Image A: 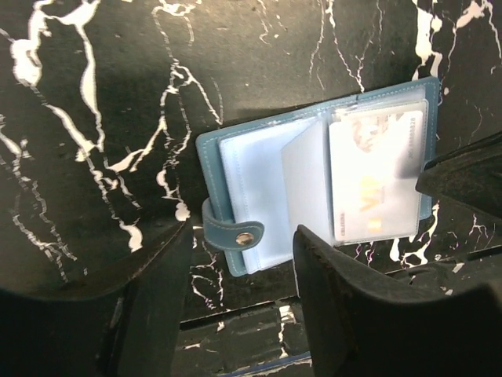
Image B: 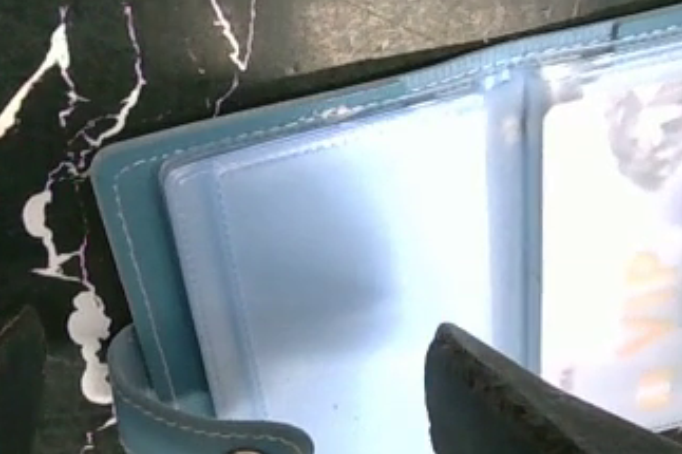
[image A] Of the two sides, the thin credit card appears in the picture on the right.
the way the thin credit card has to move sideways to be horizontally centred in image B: left.
